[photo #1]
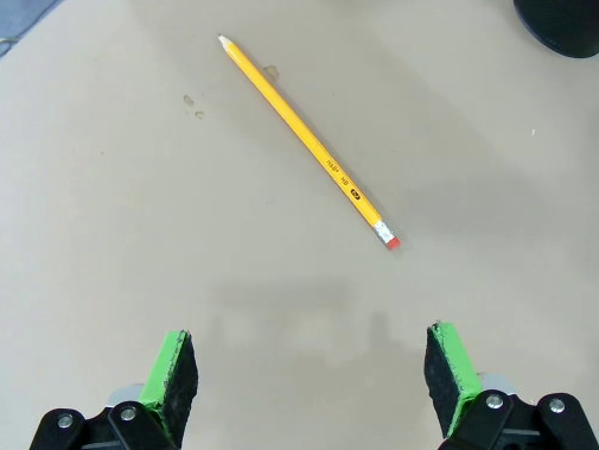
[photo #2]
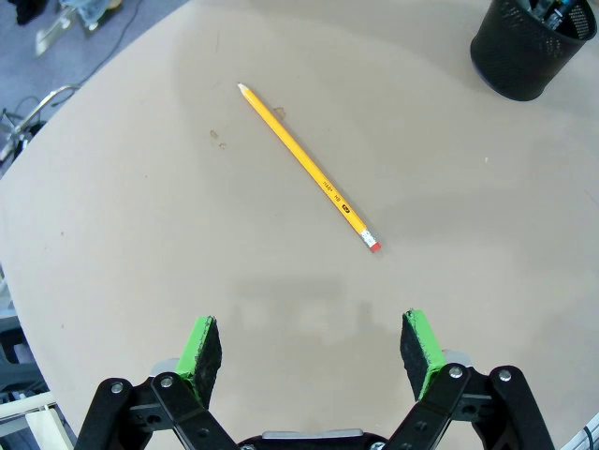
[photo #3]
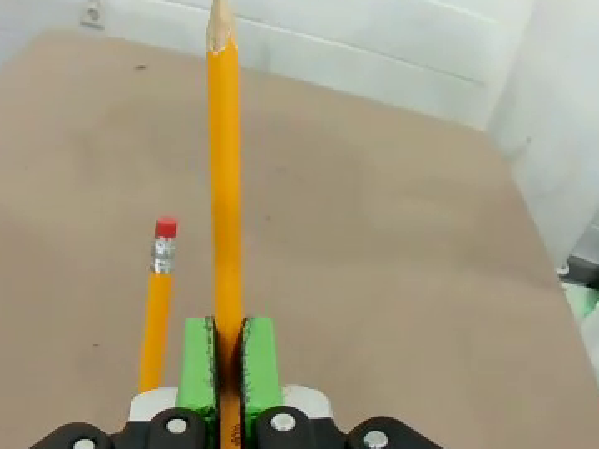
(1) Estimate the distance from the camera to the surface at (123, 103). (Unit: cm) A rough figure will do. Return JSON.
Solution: {"answer_cm": 57}
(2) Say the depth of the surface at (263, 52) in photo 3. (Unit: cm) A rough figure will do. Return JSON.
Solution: {"answer_cm": 162}
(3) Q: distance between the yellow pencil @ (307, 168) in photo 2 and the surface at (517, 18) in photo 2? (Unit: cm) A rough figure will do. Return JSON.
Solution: {"answer_cm": 19}
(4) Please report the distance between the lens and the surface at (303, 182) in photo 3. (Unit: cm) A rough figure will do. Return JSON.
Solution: {"answer_cm": 55}
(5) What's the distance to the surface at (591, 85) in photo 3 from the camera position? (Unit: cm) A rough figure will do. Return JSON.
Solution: {"answer_cm": 166}
